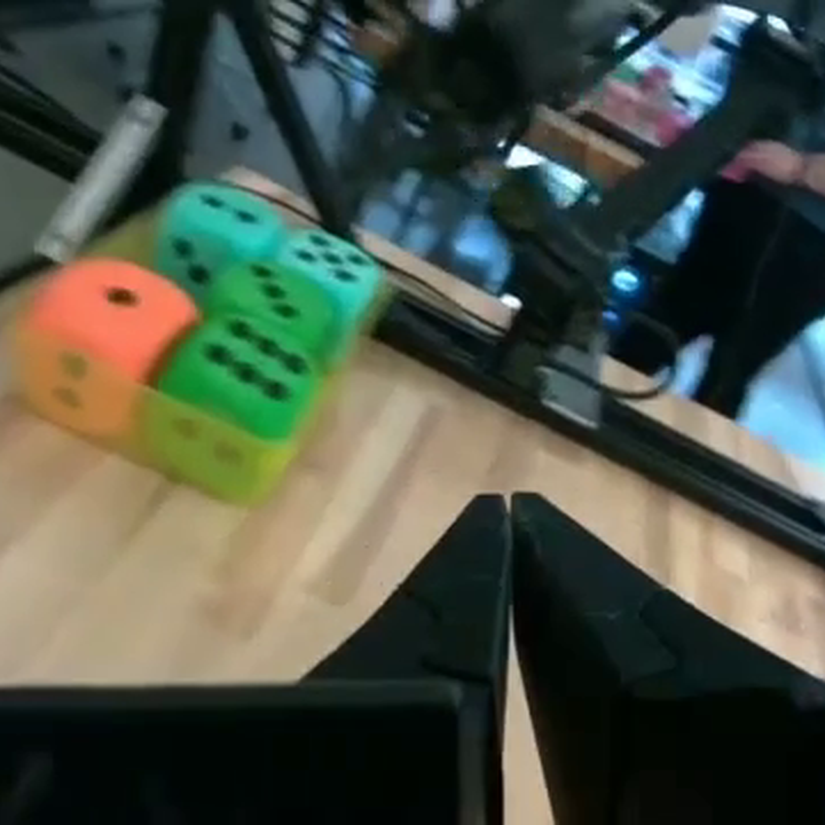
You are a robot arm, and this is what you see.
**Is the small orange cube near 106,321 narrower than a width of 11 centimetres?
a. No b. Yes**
b

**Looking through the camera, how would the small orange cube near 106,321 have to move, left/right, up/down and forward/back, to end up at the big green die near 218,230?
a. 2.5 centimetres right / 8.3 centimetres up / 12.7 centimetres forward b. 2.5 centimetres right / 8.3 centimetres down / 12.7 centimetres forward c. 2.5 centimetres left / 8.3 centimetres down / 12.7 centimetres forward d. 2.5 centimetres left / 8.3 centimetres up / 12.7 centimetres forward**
a

